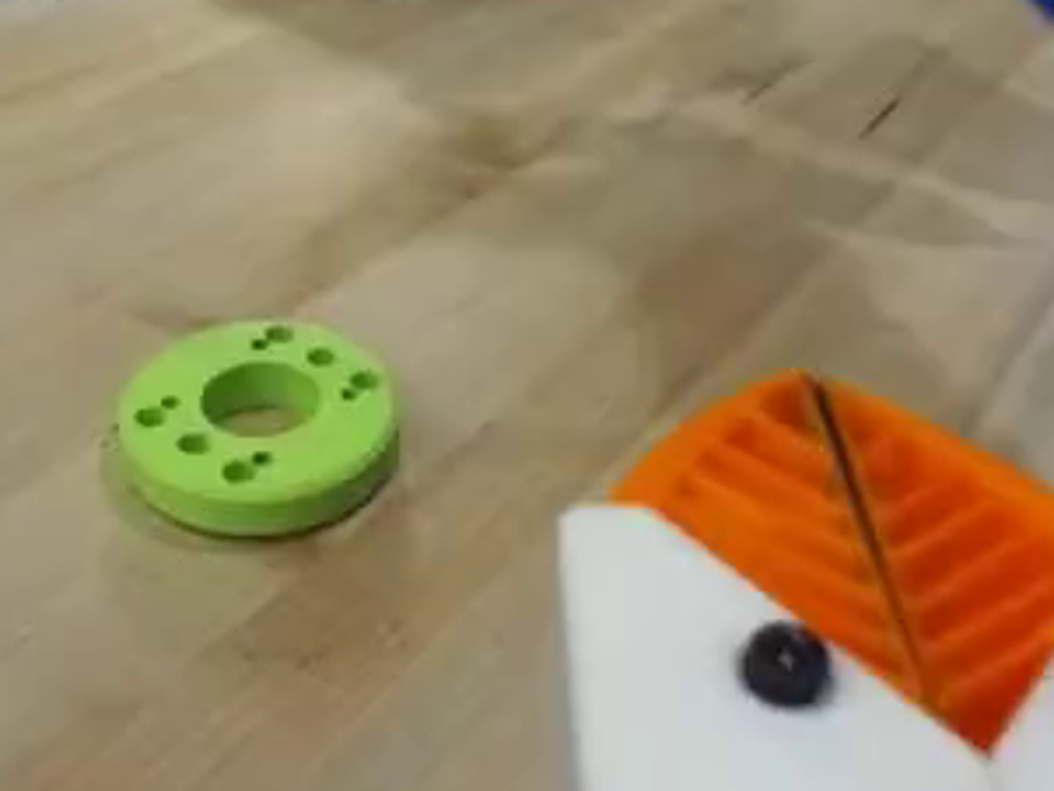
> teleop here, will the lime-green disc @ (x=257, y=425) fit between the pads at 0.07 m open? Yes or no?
No.
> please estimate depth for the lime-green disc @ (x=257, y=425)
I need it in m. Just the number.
0.425
